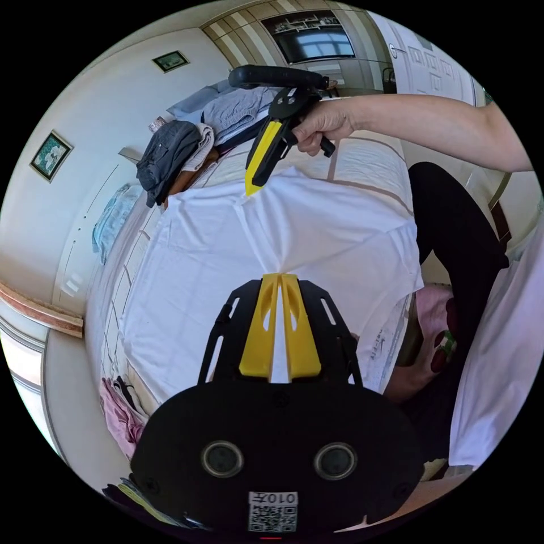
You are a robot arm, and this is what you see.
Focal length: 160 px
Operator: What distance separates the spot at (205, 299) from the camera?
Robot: About 10.5 inches
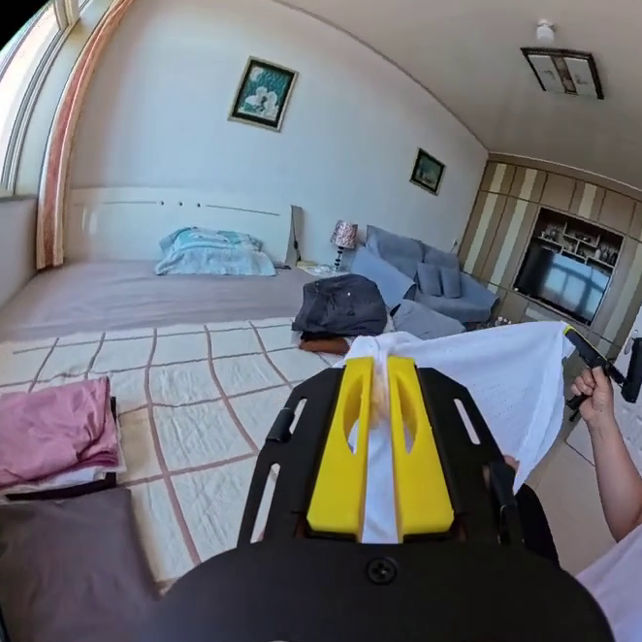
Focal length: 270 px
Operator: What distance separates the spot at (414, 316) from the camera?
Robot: About 42.1 inches
